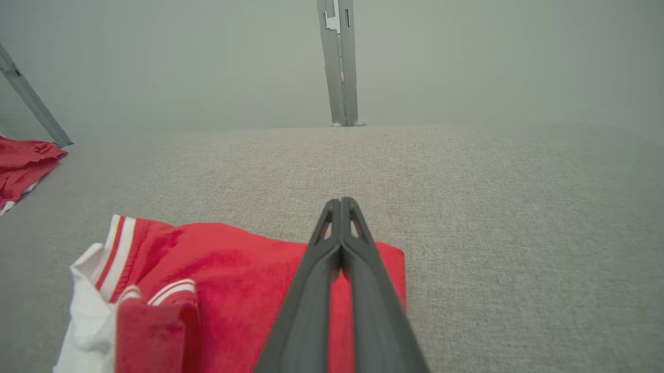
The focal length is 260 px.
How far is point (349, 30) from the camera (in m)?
0.585
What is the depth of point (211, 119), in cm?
77.7
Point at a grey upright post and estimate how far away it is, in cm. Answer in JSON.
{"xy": [340, 67], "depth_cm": 63.7}
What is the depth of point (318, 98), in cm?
69.3
